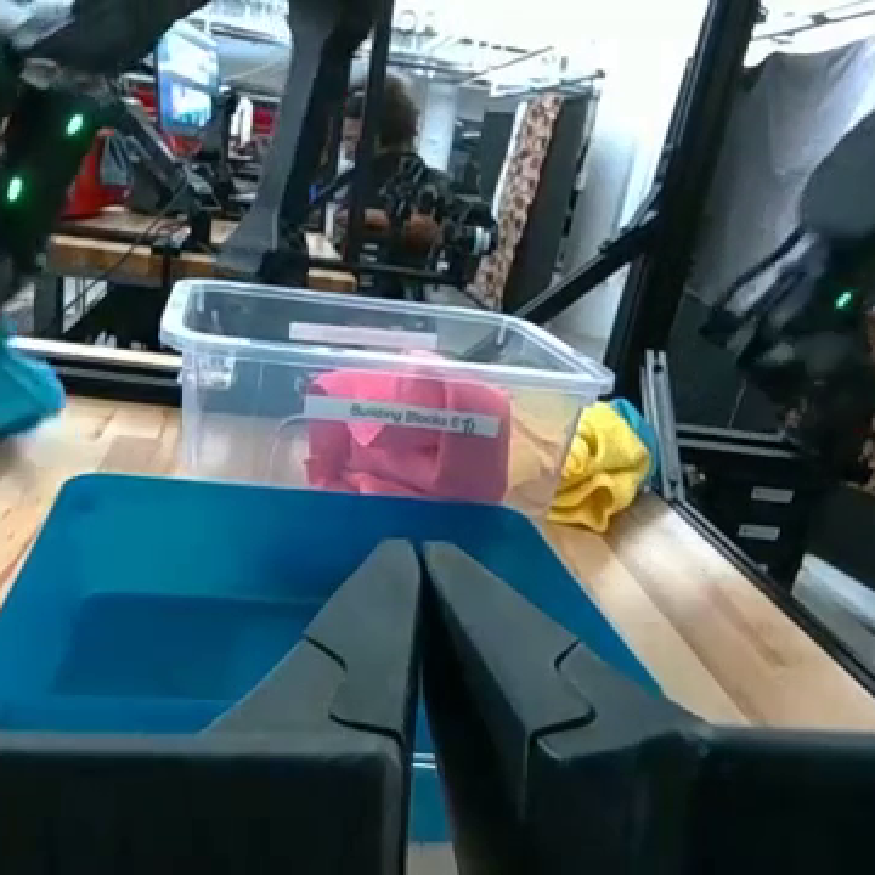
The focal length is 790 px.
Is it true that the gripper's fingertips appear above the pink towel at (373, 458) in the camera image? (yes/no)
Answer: no
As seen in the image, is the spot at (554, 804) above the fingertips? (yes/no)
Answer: no
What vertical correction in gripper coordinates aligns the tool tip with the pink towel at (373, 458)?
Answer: down 10.6 cm
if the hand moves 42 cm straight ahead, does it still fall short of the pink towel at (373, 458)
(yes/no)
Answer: no
